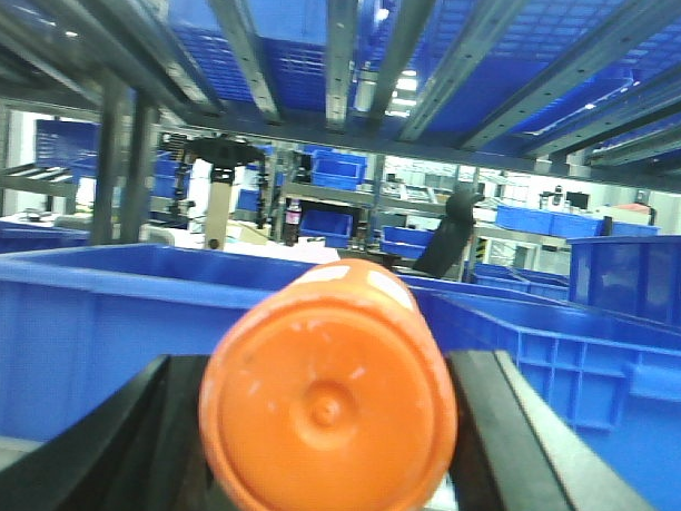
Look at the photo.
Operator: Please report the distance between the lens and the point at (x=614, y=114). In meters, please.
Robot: Around 0.894 m
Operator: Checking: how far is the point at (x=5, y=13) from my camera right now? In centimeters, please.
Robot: Around 76.1 cm
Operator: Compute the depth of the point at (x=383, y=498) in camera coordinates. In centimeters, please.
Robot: Around 9.0 cm
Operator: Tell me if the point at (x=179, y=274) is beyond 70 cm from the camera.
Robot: Yes
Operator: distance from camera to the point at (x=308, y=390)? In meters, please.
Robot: Around 0.092 m
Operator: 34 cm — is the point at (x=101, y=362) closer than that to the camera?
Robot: No
